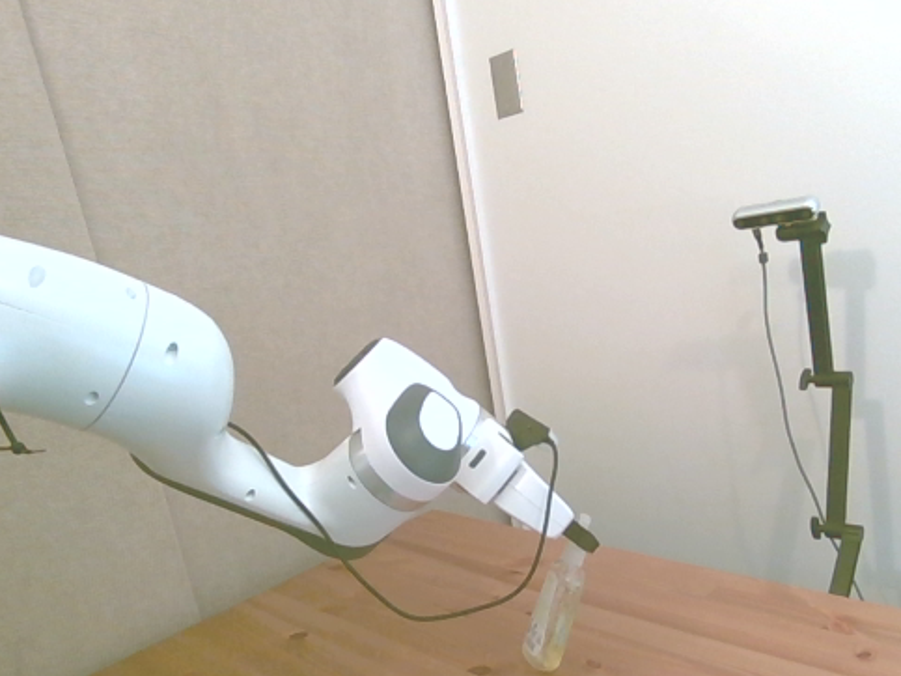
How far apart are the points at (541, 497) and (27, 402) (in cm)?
42.7
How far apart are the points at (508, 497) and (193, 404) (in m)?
0.313
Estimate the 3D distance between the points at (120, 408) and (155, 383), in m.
0.027
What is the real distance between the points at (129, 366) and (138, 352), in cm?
1.3
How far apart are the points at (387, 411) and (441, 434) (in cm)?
5.1
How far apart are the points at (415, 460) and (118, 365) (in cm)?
24.4
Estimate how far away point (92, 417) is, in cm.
47.5
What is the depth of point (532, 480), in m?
0.724
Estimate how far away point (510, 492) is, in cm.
72.4
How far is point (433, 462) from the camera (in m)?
0.646
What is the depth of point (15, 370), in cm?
43.0
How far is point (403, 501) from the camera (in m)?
0.662
